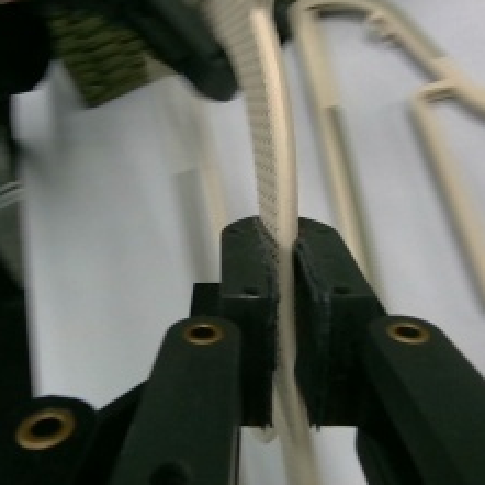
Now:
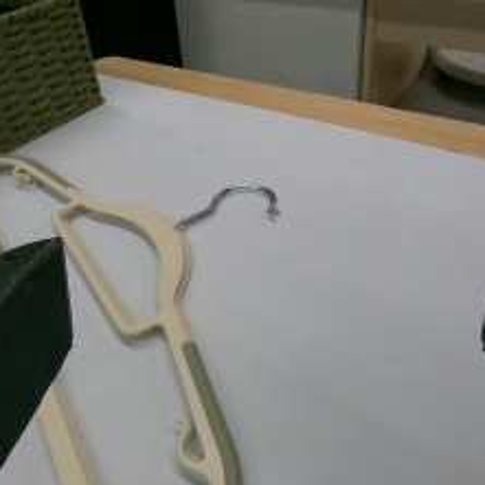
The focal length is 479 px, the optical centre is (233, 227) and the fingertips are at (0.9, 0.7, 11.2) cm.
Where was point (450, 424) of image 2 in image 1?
out of view
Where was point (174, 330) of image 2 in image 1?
out of view
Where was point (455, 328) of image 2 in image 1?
out of view
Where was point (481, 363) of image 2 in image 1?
out of view
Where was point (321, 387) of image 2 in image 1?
out of view
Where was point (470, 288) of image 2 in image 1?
out of view
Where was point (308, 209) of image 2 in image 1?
out of view
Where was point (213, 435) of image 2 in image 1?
out of view
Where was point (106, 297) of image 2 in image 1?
[474, 241]
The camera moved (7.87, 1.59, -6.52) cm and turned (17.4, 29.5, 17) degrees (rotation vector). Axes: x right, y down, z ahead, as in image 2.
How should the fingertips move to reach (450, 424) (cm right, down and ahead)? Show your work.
In image 1: out of view, so can't triangulate
Depth by eye ≈ 22.2 cm
Right of the camera ≈ 10.2 cm
Down from the camera ≈ 9.2 cm
From the fingertips = (right, down, depth) − fingertips = (10.2, 9.2, 22.2) − (0.9, 0.7, 11.2) = (9.3, 8.5, 11.0) cm
Between the fingers? no
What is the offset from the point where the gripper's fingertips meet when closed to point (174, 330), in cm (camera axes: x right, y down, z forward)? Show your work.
In image 1: out of view, so can't triangulate
Depth by eye ≈ 27.4 cm
Right of the camera = (x − centre x) × depth ÷ focal length = (174 − 233) × 27.4 ÷ 479 = -3.4 cm
Down from the camera = (y − centre y) × depth ÷ focal length = (330 − 227) × 27.4 ÷ 479 = 5.9 cm
From the fingertips = (right, down, depth) − fingertips = (-3.4, 5.9, 27.4) − (0.9, 0.7, 11.2) = (-4.3, 5.2, 16.2) cm
Between the fingers? no
